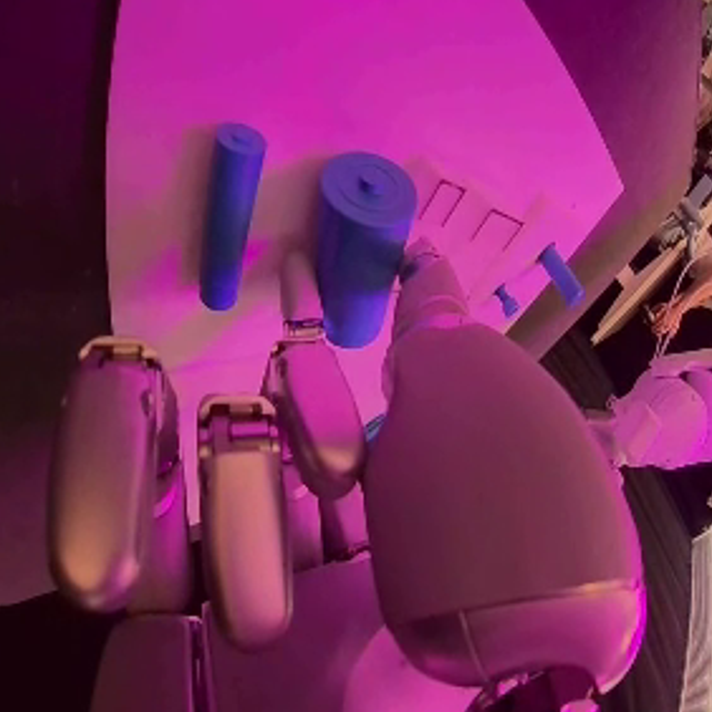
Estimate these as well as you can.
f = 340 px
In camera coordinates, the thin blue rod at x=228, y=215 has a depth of 88 mm.
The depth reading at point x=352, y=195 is 99 mm.
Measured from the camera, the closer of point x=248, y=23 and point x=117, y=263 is point x=248, y=23.
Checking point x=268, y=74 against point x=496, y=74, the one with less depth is point x=268, y=74.
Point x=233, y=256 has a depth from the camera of 98 mm.
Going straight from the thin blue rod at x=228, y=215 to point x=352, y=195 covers 37 mm.
